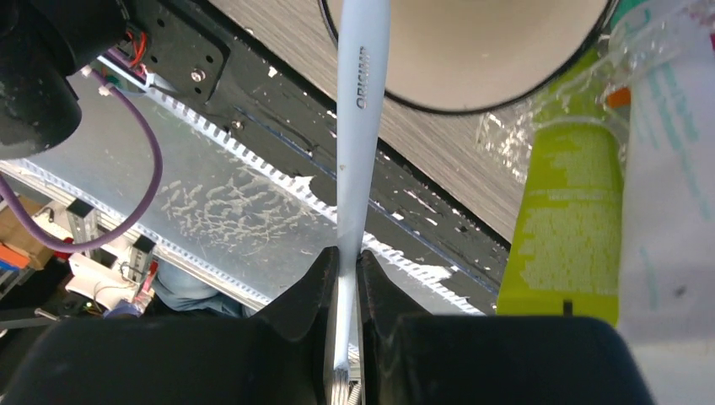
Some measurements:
(1) Estimate the distance from the camera to the point at [53, 78]. A rough figure will do. Reply in plain English.
Solution: Roughly 21 cm.
(2) Measure the straight-line distance from the point at [88, 305] to the point at [53, 78]. A rough figure will do. Reply in plain English.
Solution: Straight line: 77 cm.
(3) Measure the point at [185, 38] to the point at [335, 250], straight line. A rough figure will do. Reply in plain English.
Solution: Estimated: 23 cm.
(4) Can you estimate how far the point at [406, 197] is from the point at [556, 182]? A rough figure will do. Reply in plain English.
Solution: It's about 20 cm.
(5) Compute the depth difference, the point at [406, 197] minus the point at [335, 250]. A rough figure will do. Reply in plain English.
Solution: Around 21 cm deeper.
